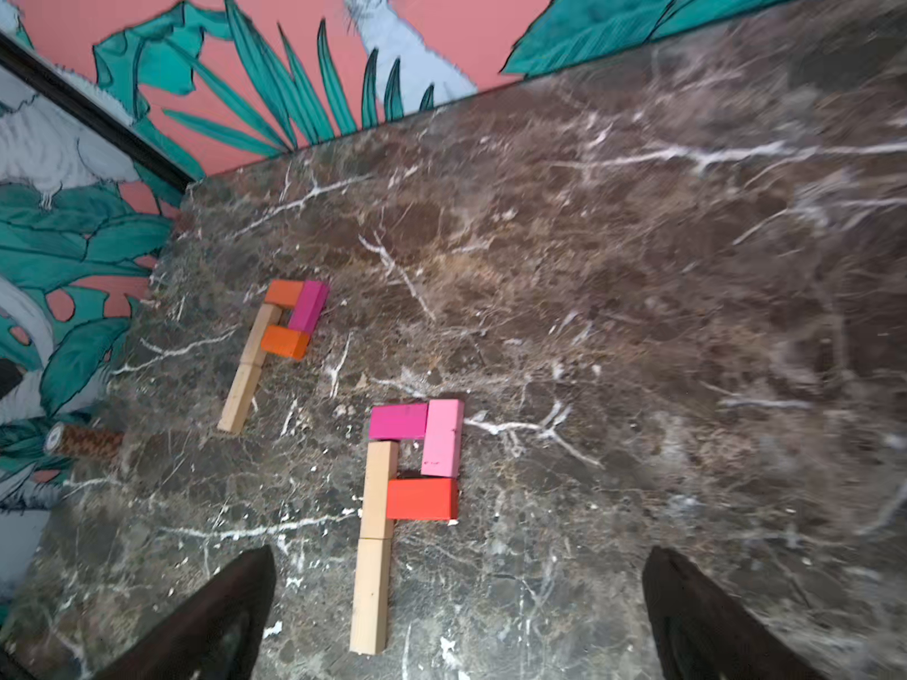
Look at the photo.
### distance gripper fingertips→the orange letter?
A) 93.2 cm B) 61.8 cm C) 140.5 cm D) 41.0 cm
D) 41.0 cm

